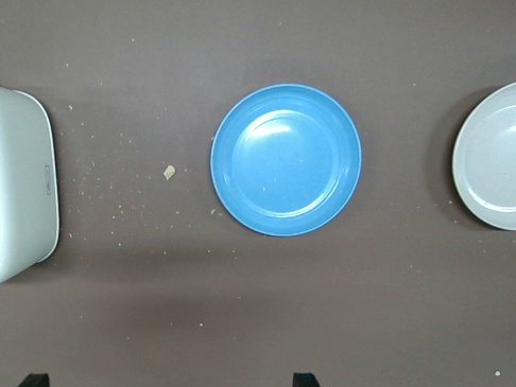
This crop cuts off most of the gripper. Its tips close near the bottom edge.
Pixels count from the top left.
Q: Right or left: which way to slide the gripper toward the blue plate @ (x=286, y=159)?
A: right
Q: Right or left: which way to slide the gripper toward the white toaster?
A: left
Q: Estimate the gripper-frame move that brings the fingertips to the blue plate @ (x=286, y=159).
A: right by 12.7 cm, up by 11.8 cm and forward by 40.0 cm
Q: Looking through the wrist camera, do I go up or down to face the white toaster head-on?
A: up
